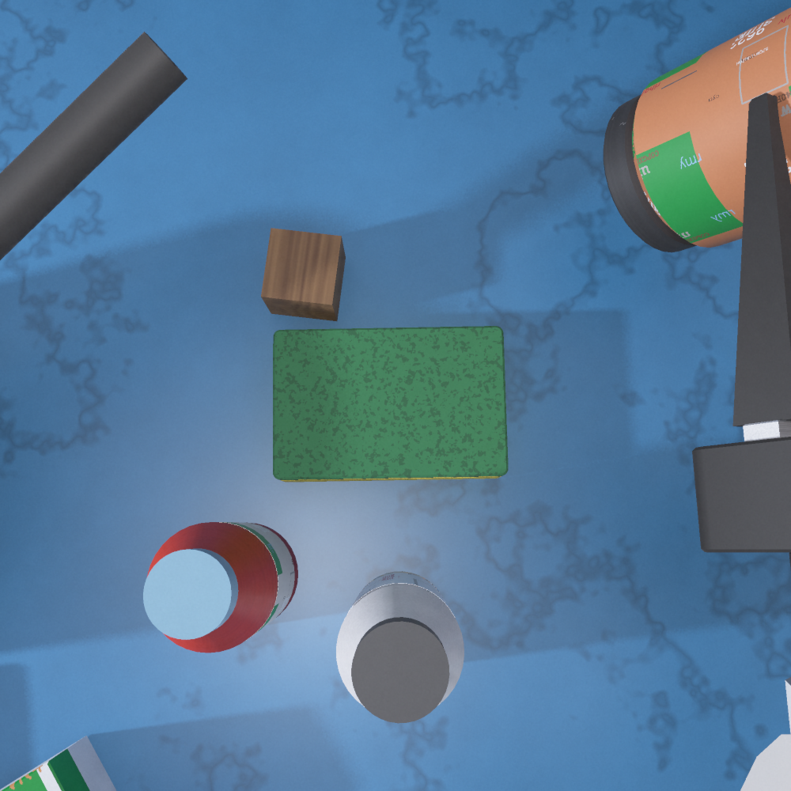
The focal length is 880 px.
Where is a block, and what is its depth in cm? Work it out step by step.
Pixel: (304, 274)
Edge pixels: (298, 317), (308, 233)
Span in pixels = sqrt((308 - 298)^2 + (317 - 233)^2) = 85 px
Physical span ≈ 4.2 cm
Distance = focal length * physical span / span in pixels = 880 * 4.2 / 85 = 43.5 cm
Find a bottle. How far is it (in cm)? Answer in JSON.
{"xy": [399, 648], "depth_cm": 26.9}
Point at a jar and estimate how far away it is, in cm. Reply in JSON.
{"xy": [697, 140], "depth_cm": 32.4}
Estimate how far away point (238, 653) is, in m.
0.41
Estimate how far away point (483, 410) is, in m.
0.40
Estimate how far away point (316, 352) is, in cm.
40.4
